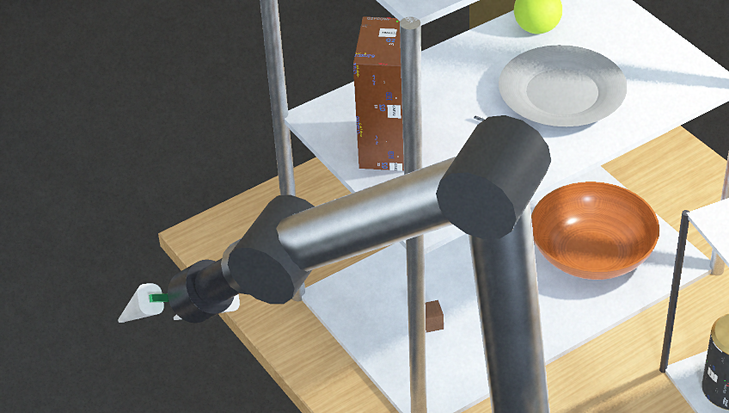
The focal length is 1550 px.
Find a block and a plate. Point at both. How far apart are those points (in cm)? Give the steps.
Block: pixel (433, 317), depth ≈ 204.1 cm
Plate: pixel (562, 85), depth ≈ 191.3 cm
Gap in the image plane ≈ 33.2 cm
Depth gap = 204.1 - 191.3 = 12.8 cm
Straight-line distance = √(gap in the image plane² + depth gap²) = √(33.2² + 12.8²) = 35.6 cm
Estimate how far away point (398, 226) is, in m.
1.422
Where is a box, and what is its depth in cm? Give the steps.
Pixel: (379, 95)
Edges: (375, 17), (380, 168)
Size in pixels = √((380 - 375)² + (168 - 17)²) = 151 px
Physical size ≈ 17.8 cm
Distance from the camera = focal length × physical size / size in pixels = 1550 × 17.8 / 151 = 182.7 cm
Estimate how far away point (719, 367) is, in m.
1.906
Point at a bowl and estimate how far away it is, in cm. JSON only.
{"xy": [595, 230], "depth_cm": 217.9}
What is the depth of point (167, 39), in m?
3.932
